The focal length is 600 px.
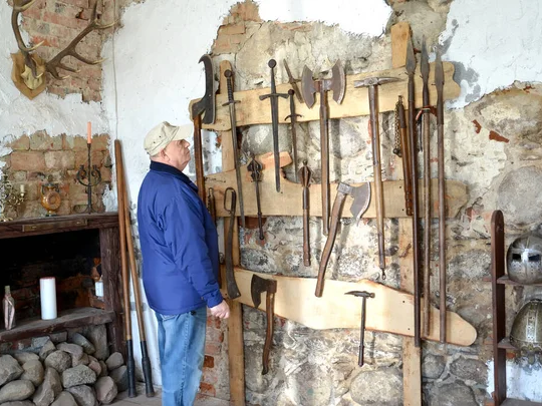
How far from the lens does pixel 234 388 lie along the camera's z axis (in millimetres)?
3617

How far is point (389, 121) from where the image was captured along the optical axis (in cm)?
304

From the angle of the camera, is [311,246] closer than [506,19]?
No

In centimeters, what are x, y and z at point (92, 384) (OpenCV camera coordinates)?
(-112, 114, 375)

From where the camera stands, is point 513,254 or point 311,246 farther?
point 311,246

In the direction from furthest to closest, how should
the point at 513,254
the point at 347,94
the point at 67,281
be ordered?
the point at 67,281 > the point at 347,94 > the point at 513,254

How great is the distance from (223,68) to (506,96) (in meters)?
1.61

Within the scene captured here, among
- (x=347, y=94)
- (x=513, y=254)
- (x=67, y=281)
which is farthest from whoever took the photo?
(x=67, y=281)

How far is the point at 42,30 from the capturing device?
3775 millimetres

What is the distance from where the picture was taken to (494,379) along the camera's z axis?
263cm

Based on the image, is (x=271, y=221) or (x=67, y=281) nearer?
(x=271, y=221)

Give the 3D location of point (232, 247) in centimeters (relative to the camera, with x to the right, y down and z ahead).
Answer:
(-23, 26, 357)

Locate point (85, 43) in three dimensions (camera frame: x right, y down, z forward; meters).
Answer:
(-1.26, -1.08, 4.05)

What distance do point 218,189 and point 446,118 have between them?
1400mm

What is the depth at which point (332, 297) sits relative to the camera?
125 inches

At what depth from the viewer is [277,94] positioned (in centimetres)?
326

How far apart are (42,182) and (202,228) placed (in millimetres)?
1509

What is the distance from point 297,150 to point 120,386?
1.98 m

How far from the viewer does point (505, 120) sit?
2.74 m

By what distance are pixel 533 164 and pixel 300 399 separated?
1779 mm

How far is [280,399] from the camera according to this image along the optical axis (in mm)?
3495

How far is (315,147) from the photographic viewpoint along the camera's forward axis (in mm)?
3289

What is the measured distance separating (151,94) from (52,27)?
29.3 inches
